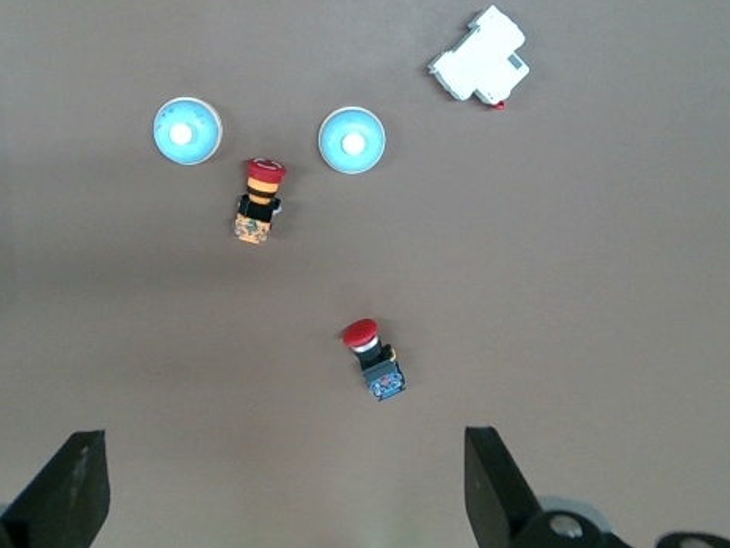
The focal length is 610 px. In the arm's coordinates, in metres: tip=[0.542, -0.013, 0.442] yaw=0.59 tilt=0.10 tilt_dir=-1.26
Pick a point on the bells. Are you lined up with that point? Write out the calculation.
Bells: at (189, 129)
Spot straight below the gripper: (322, 182)
Gap right in the picture ~ -0.119 m
Gap up in the picture ~ 0.057 m
Picture right, in the arm's axes = (cos(yaw), sin(yaw)) = (cos(0.59), sin(0.59)) = (0.831, 0.556)
Picture up, in the arm's axes = (-sin(yaw), cos(yaw)) = (-0.556, 0.831)
Move = gap right * picture right + gap up * picture up = -0.119 * (0.831, 0.556) + 0.057 * (-0.556, 0.831) = (-0.131, -0.019) m
New position = tip + move = (0.542, -0.013) + (-0.131, -0.019) = (0.411, -0.032) m
Distance to move = sqrt((-0.131)**2 + (-0.019)**2) = 0.132 m
Lined up (within 0.02 m)? 0.132 >= 0.02, so no
